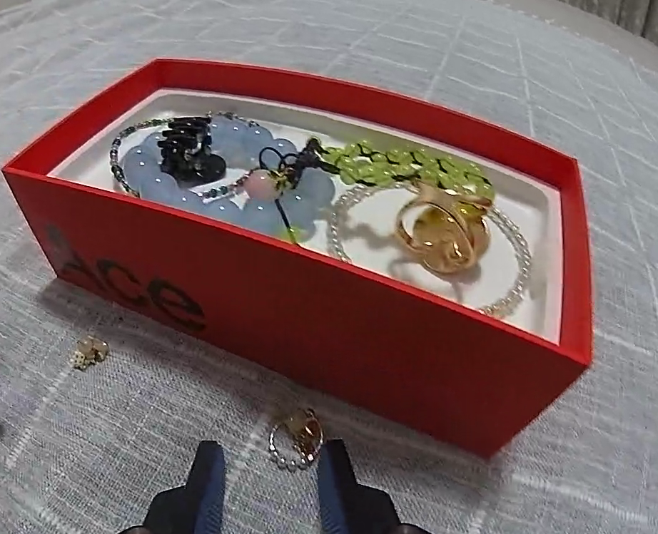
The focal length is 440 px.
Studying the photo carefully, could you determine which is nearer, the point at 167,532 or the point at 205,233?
the point at 167,532

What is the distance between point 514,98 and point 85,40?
42.8 centimetres

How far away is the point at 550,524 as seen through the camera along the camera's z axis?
105 mm

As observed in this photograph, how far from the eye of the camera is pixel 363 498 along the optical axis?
8.6cm

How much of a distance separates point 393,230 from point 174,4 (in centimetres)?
53.0

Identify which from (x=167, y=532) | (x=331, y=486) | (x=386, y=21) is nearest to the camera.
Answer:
(x=167, y=532)

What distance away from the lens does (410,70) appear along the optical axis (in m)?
0.317

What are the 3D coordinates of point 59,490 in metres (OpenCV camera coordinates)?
(-0.080, 0.064, 0.100)

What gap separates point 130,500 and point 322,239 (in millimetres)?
94

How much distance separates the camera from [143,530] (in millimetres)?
70

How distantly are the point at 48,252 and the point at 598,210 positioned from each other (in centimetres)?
27.2

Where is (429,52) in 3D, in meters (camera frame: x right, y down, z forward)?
(0.094, -0.197, 0.359)

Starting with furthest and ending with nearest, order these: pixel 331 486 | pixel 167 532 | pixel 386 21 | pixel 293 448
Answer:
pixel 386 21
pixel 293 448
pixel 331 486
pixel 167 532

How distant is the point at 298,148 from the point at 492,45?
0.387m

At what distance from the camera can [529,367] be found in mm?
89

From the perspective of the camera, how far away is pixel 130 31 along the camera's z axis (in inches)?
15.67

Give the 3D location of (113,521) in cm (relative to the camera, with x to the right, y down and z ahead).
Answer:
(-5.9, 7.0, 9.6)

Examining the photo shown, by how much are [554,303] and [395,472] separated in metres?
0.067

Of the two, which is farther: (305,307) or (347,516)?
(305,307)

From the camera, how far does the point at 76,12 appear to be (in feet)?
1.680

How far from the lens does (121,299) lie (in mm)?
145

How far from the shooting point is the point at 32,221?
13.3 cm
